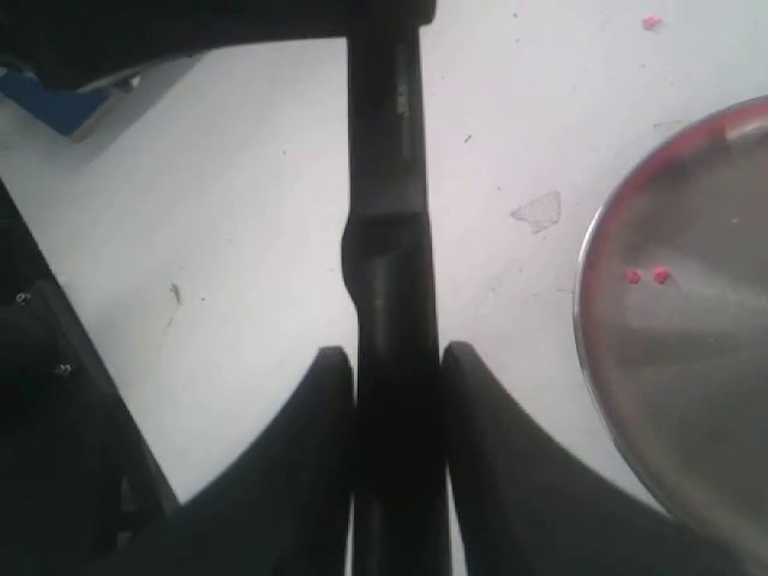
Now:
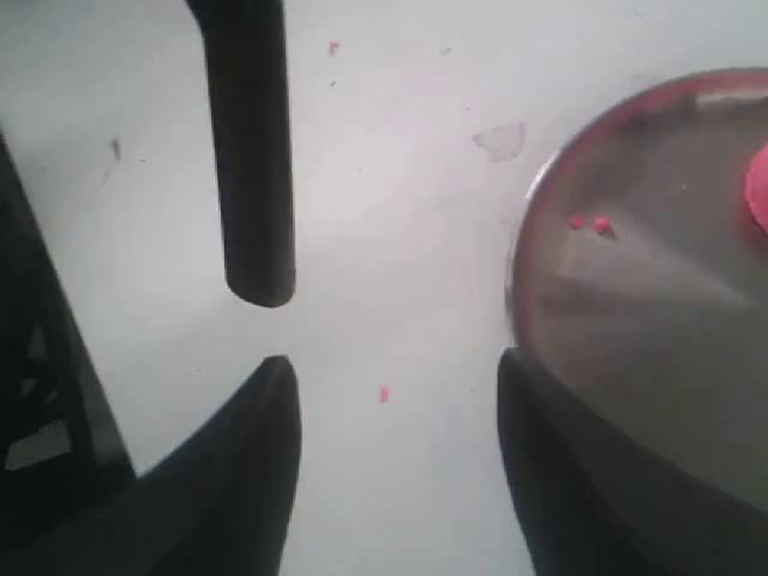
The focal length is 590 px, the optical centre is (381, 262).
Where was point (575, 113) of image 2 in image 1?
[604, 170]
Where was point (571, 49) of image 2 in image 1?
[585, 112]
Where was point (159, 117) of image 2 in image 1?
[210, 255]
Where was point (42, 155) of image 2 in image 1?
[109, 313]
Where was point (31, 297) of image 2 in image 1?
[118, 452]
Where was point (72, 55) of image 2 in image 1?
[122, 215]
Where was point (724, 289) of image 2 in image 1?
out of view
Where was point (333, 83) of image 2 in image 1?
hidden
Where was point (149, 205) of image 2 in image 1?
[215, 341]
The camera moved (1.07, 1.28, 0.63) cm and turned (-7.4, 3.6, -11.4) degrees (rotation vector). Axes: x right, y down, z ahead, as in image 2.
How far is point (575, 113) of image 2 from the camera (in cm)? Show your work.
Match in image 1: (604, 170)
Lens distortion: small
With the camera's turn undone = (604, 170) rotated by (7.4, -3.6, 11.4) degrees = (589, 136)
Disparity in y = 136 - 113 = 23 px
Pixels from centre = 136 - 262 = -126 px
Depth = (focal length * move down - pixels from centre * move ahead) / disparity = (590 * 1.28 - (-126) * 0.63) / 23 = (755.2 - (-79.38)) / 23 = 834.58 / 23 = 36.3 cm
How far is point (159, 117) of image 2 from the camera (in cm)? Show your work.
Match in image 1: (210, 255)
Lens distortion: small
With the camera's turn undone = (210, 255) rotated by (7.4, -3.6, 11.4) degrees = (179, 139)
Disparity in y = 139 - 117 = 22 px
Pixels from centre = 139 - 262 = -123 px
Depth = (focal length * move down - pixels from centre * move ahead) / disparity = (590 * 1.28 - (-123) * 0.63) / 22 = (755.2 - (-77.49)) / 22 = 832.69 / 22 = 37.8 cm
